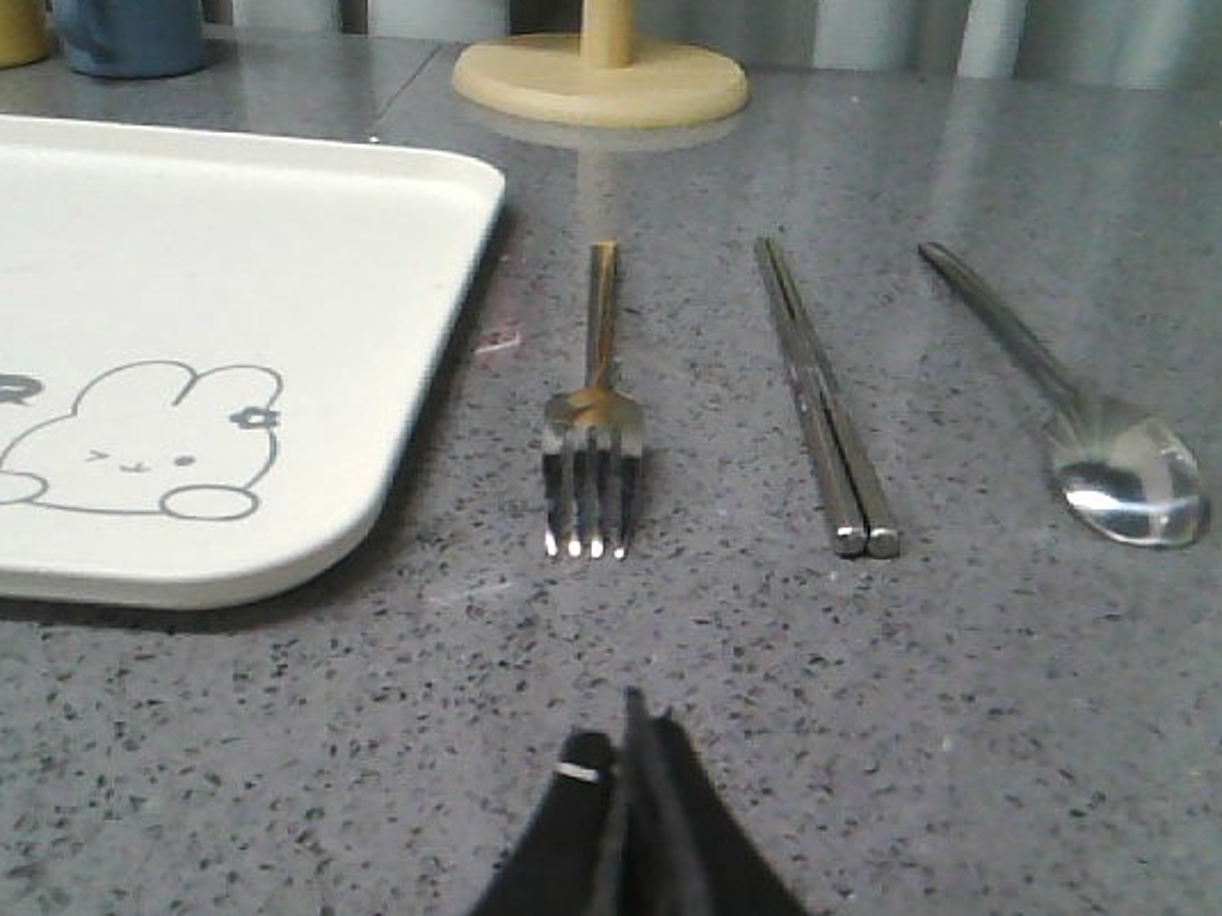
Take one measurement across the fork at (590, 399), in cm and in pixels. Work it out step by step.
Real size ~ 2.0 cm
Edges: (549, 399), (633, 399)
Size in the image = 633 - 549 = 84 px
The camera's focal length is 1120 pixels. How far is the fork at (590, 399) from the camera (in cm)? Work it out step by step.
Distance from the camera = focal length * real size / size in the image = 1120 * 2.0 / 84 = 26.7 cm
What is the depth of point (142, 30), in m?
0.529
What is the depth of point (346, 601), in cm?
22.3
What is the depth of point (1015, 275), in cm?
38.9
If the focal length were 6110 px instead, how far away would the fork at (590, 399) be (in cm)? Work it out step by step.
Distance from the camera = focal length * real size / size in the image = 6110 * 2.0 / 84 = 145.5 cm
